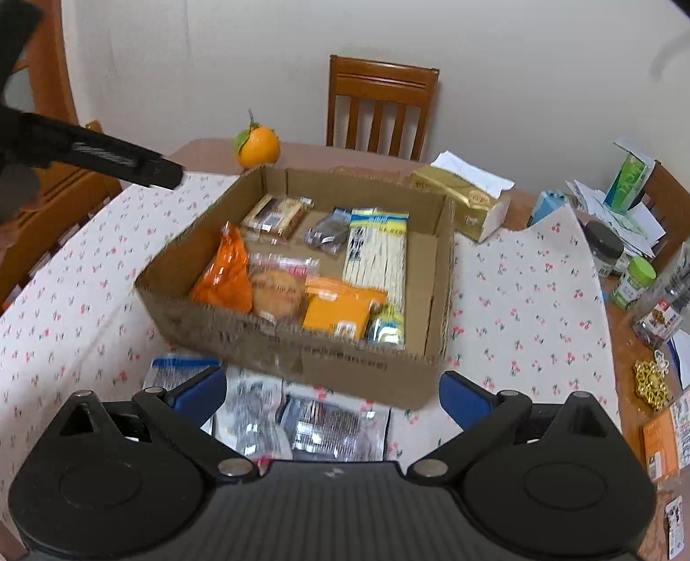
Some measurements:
### What distance is point column 312, row 286 from the camera at?
Approximately 28.9 cm

### Tell me how far into the scene point column 480, row 223 sits, measured from the camera.
Approximately 41.3 cm

### How far is point column 320, row 413 from where the picture was taken?
Approximately 23.8 cm

### Farther one, point column 385, row 284 or point column 263, row 430?
Point column 385, row 284

### How far does the camera sit from point column 304, row 61?
Approximately 105.0 cm

### How far back from the lens is point column 121, row 68?
Approximately 112.4 cm

### Say how far point column 385, row 284 is from point column 121, row 68.
Approximately 178.2 cm

